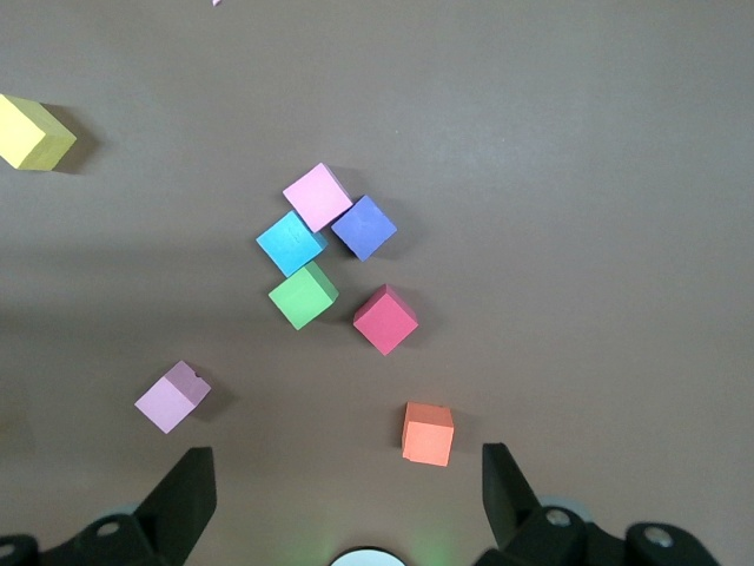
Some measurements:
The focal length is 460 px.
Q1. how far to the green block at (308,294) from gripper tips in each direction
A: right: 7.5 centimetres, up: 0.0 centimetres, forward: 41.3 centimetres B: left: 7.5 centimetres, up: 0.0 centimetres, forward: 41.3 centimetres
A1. B

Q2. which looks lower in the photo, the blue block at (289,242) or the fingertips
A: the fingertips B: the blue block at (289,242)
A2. A

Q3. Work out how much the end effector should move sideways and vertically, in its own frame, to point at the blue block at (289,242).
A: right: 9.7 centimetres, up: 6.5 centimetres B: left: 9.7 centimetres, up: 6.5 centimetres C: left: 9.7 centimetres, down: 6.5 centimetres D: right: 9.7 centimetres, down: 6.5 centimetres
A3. B

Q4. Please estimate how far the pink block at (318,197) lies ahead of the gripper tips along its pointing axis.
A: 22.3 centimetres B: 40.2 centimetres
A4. B

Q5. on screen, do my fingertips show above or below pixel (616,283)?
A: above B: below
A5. B

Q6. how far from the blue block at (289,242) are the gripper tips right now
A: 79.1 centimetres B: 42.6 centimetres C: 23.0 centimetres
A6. B

